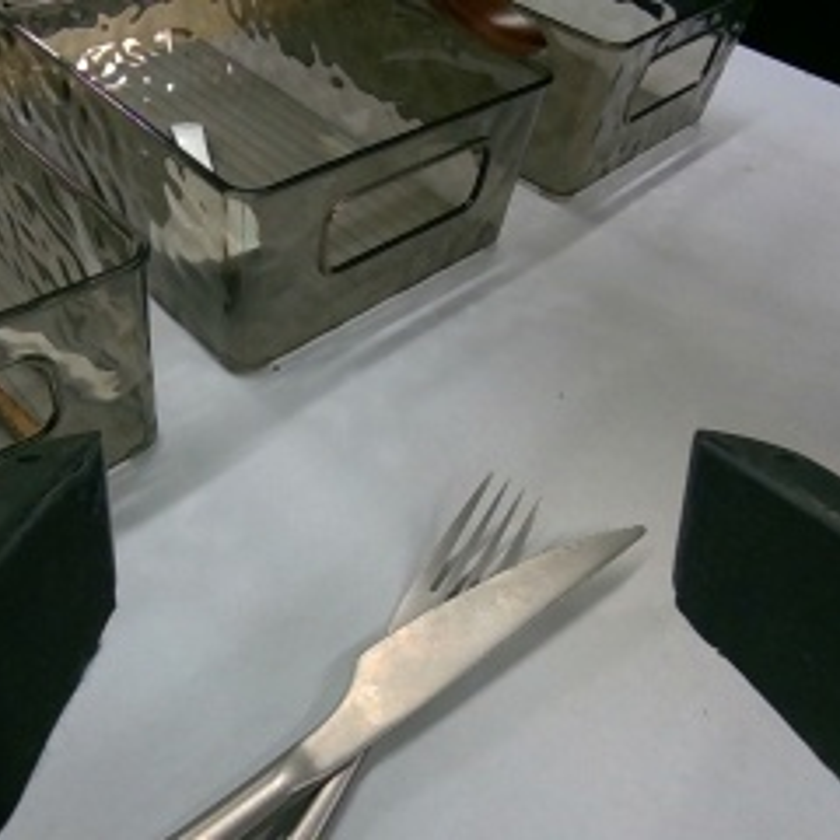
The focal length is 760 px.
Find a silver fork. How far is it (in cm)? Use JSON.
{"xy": [456, 568], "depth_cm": 23.0}
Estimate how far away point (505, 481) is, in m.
0.26
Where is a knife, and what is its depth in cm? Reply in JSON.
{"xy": [411, 666], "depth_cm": 20.0}
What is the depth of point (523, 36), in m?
0.34
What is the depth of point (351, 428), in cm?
26.4
